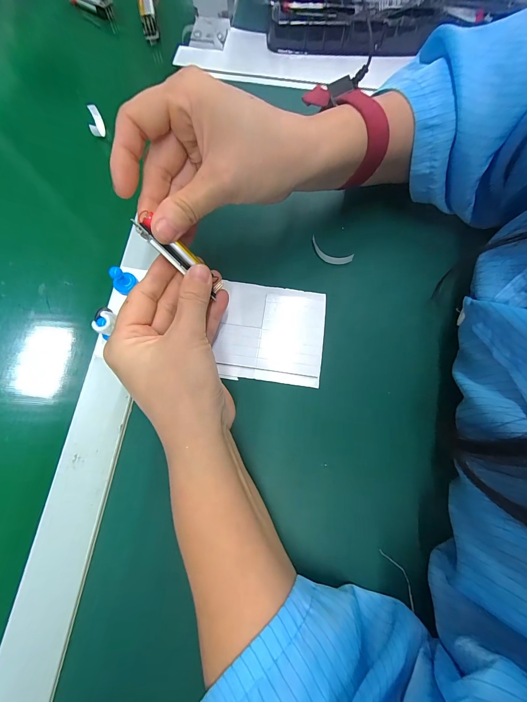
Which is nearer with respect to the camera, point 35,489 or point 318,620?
point 318,620

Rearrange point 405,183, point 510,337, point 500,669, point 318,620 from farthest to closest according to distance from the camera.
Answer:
1. point 405,183
2. point 510,337
3. point 318,620
4. point 500,669

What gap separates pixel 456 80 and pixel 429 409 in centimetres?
22.7

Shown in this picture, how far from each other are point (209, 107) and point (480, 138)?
0.181 metres

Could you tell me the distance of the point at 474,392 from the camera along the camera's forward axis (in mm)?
181

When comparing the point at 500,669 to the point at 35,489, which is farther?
the point at 35,489

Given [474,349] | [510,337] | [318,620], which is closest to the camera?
[318,620]

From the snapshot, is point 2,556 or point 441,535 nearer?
point 441,535

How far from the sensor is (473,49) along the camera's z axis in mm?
196

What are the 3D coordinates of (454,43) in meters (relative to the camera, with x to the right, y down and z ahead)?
(0.136, -0.218, 0.206)

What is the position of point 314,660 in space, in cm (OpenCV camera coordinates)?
(2.4, 14.3, 13.4)

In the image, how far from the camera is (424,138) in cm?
20.4

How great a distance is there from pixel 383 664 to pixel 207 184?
26.6 cm

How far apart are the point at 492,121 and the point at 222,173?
0.596 ft

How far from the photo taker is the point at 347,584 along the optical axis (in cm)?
18.7

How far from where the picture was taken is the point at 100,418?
0.217 metres

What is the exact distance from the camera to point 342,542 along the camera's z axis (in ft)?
0.652

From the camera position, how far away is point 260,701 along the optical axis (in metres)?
0.121

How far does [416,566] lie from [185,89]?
0.310m

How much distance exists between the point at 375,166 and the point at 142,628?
1.504 ft

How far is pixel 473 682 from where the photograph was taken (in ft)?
0.363

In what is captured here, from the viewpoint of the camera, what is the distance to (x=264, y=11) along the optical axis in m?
0.313

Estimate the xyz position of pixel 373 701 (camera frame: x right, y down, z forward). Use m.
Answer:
(0.049, 0.155, 0.128)
